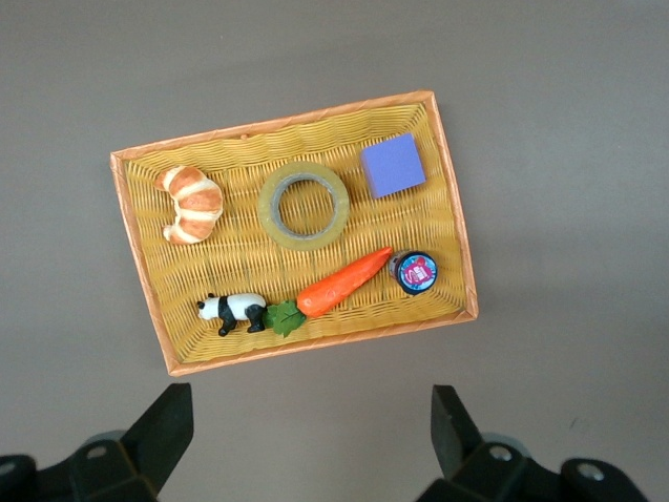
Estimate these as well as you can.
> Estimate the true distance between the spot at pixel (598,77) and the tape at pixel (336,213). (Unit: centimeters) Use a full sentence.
The distance separating the spot at pixel (598,77) and the tape at pixel (336,213) is roughly 39.6 cm.
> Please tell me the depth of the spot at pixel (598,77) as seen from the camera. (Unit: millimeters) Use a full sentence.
The depth of the spot at pixel (598,77) is 537 mm.
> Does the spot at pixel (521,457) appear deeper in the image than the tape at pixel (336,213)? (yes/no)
no
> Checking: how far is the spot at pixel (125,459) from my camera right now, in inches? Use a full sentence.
The z-distance from the camera to the spot at pixel (125,459) is 4.0 in.
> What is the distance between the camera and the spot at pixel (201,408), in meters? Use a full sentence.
Seen from the camera, the spot at pixel (201,408) lies at a depth of 0.571 m.
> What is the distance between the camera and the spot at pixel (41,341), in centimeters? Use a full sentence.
In this image, the depth of the spot at pixel (41,341) is roughly 56.4 cm.
